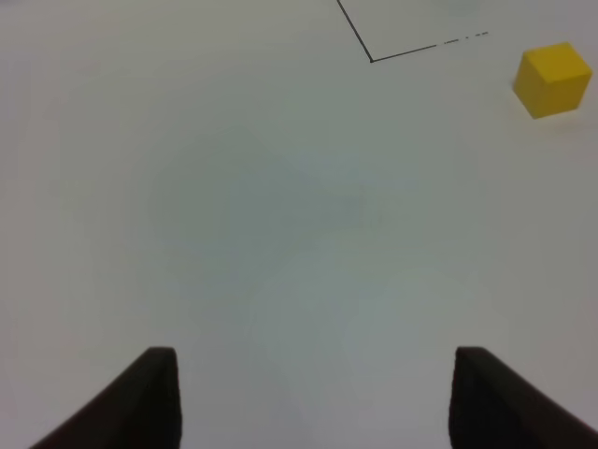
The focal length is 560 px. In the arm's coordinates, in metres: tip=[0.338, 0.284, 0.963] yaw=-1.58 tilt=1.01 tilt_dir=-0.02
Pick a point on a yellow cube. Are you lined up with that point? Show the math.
Yellow cube: at (553, 77)
Where the gripper would land if lowered straight down: below the picture
Gap right in the picture ≈ 0.201 m
Gap up in the picture ≈ 0.312 m
Picture right, in the arm's axes = (cos(yaw), sin(yaw)) = (cos(-1.58), sin(-1.58)) = (-0.009, -1.000)
Picture up, in the arm's axes = (-sin(yaw), cos(yaw)) = (1.000, -0.009)
Move = gap right × picture right + gap up × picture up = 0.201 × (-0.009, -1.000) + 0.312 × (1.000, -0.009) = (0.310, -0.204) m
Goal = tip + move = (0.338, 0.284) + (0.310, -0.204) = (0.648, 0.080) m
Distance to move = √(0.310² + (-0.204)²) = 0.371 m
Lined up (within 0.02 m)? 0.371 ≥ 0.02, so no
